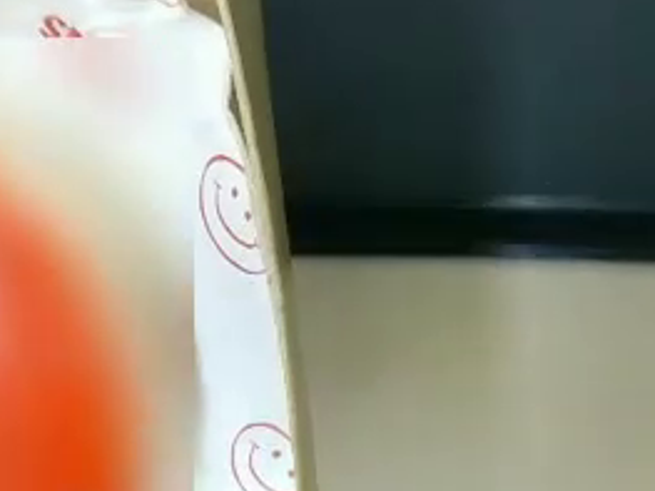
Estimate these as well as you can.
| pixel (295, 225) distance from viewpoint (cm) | 30 |
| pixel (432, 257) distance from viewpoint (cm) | 29 |
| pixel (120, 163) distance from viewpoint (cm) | 13 |
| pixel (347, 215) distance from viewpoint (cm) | 30 |
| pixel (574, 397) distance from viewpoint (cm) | 29 |
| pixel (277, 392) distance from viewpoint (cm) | 14 |
